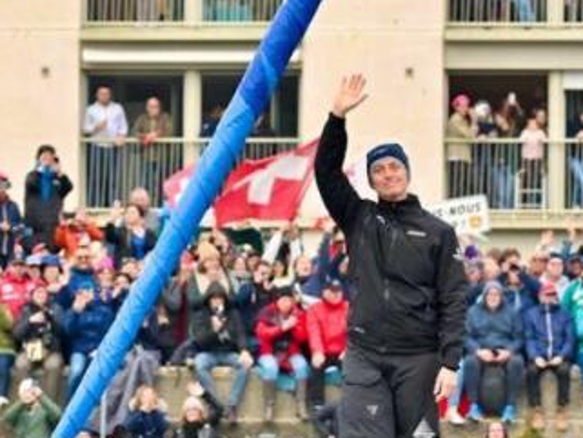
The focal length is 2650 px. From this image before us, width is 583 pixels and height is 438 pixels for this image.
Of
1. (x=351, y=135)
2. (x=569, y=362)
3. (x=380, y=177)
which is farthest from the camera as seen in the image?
(x=351, y=135)

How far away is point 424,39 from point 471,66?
783 millimetres

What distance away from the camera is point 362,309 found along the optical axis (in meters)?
10.7

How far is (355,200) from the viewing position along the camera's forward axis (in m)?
10.9

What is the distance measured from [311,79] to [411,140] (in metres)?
1.55

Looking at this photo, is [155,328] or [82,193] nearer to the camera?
[155,328]

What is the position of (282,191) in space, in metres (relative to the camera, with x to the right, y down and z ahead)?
(-0.09, -0.26, 25.22)

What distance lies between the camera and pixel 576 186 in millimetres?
34376

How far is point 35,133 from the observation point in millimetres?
34717

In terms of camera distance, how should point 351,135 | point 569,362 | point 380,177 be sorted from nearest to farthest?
point 380,177
point 569,362
point 351,135

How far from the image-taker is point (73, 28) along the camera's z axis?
3496 centimetres

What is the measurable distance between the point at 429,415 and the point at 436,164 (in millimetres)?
23847

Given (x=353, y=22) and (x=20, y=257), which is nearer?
(x=20, y=257)

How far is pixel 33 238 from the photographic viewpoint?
26.4 metres

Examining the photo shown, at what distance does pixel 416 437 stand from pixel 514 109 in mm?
24609

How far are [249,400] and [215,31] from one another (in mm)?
13195

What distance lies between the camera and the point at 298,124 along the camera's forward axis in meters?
35.0

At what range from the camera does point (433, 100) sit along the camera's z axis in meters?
34.5

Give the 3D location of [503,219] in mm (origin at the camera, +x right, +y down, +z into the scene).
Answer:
(2750, 0, 34290)

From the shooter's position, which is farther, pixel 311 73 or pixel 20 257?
pixel 311 73

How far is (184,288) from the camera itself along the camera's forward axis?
22.9 m

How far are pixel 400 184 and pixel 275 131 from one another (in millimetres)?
24575

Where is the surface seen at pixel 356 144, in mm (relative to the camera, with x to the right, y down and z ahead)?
(847, -965, 34337)
